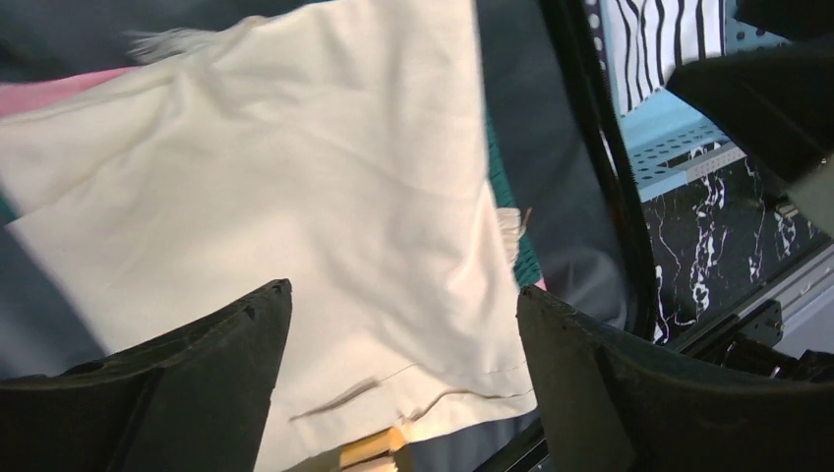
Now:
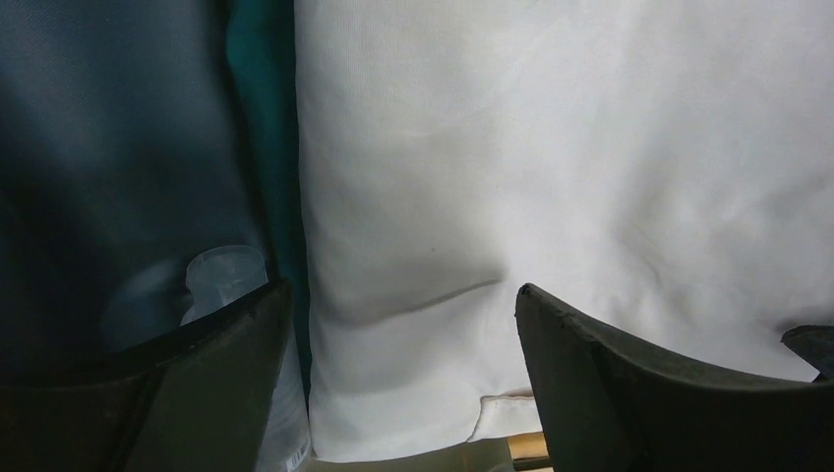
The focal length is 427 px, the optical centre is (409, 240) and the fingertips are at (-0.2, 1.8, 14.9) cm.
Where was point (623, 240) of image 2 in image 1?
[337, 285]
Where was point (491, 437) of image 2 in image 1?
[326, 449]
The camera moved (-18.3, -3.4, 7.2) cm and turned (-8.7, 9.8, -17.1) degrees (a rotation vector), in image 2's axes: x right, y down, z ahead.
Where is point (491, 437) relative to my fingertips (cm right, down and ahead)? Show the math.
Same point in image 1: (326, 449)
Lens distortion: small
Without the rotation = (326, 449) rotated by (8.7, -9.8, 17.1) degrees = (205, 340)
Parallax in x = 205 - 491 = -286 px
Pixels from centre = 205 - 409 = -204 px
Depth = (focal length * move right - pixels from centre * move ahead) / parallax = (427 * (-18.3) - (-204) * 7.2) / (-286) = (-7814.1 - (-1468.8)) / (-286) = -6345.3 / (-286) = 22.2 cm
Right of the camera = (x - centre x) * depth / focal length = (491 - 409) * 22.2 / 427 = 4.3 cm
Down from the camera = (y - centre y) * depth / focal length = (437 - 240) * 22.2 / 427 = 10.2 cm
Offset = (right, down, depth) - fingertips = (4.3, 10.2, 22.2) - (-0.2, 1.8, 14.9) = (4.5, 8.4, 7.3) cm
Would the fingertips close on that exact spot? no
